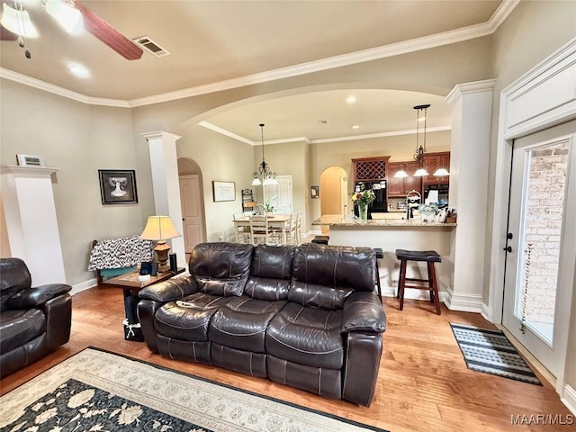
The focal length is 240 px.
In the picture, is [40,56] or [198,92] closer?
[40,56]

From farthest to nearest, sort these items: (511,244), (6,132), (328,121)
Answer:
(328,121), (6,132), (511,244)

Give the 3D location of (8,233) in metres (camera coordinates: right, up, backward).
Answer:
(-3.73, -0.23, -3.21)

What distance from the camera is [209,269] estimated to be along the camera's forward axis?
2.63 m

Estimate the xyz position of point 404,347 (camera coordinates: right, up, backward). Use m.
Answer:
(1.11, -1.26, -2.30)

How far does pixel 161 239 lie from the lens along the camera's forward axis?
105 inches

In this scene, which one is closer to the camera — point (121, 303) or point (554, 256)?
point (554, 256)

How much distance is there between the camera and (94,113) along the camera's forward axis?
13.1 ft

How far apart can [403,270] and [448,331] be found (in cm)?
75

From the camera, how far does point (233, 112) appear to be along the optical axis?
16.6 feet

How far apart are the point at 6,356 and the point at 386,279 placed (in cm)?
407

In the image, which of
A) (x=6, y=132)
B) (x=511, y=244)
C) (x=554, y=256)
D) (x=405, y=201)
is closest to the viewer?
(x=554, y=256)

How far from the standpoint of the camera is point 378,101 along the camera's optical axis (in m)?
4.56

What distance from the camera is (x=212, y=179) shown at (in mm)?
6082

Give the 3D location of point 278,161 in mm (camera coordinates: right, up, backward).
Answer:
(-304, 1750, -7723)

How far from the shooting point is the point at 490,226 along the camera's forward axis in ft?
8.83

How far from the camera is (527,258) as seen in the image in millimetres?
2197

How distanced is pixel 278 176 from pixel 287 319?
614 cm

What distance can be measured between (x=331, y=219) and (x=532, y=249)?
233 cm

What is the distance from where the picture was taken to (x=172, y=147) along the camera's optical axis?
13.7 ft

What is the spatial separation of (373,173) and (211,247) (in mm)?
5705

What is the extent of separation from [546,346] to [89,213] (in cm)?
584

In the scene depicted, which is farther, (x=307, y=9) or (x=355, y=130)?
(x=355, y=130)
